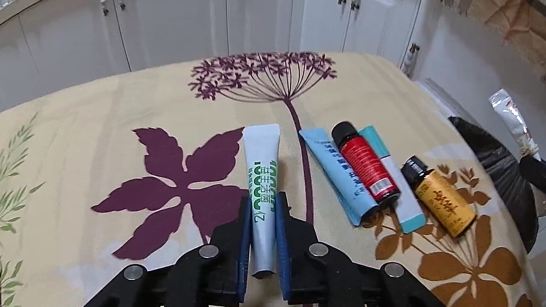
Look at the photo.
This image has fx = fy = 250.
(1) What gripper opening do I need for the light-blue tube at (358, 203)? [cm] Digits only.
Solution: 1.7
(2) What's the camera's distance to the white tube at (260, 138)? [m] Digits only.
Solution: 0.151
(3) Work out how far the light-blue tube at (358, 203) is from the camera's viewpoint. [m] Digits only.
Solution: 0.138
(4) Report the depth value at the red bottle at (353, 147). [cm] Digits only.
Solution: 16.5
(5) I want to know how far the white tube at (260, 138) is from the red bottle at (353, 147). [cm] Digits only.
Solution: 6.8
